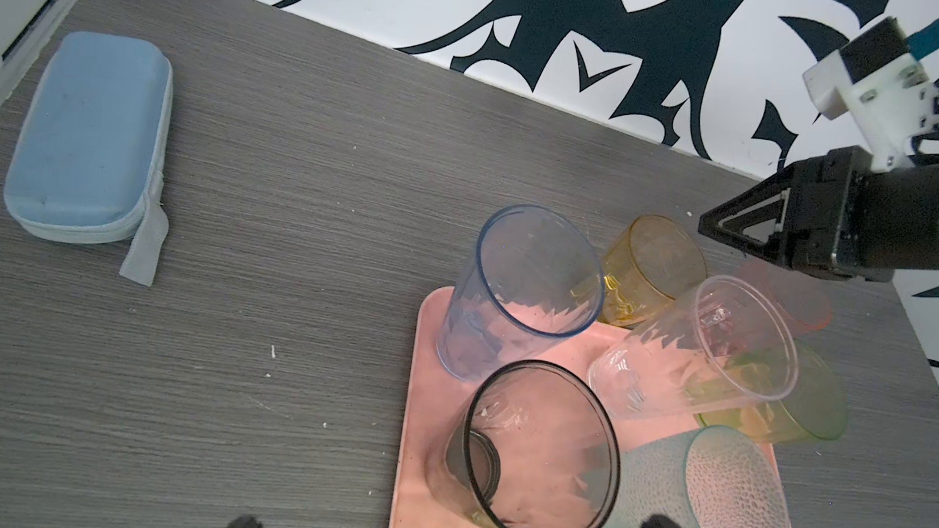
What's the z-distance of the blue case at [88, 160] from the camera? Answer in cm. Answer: 28.0 cm
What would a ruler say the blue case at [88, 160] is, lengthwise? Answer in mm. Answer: 172 mm
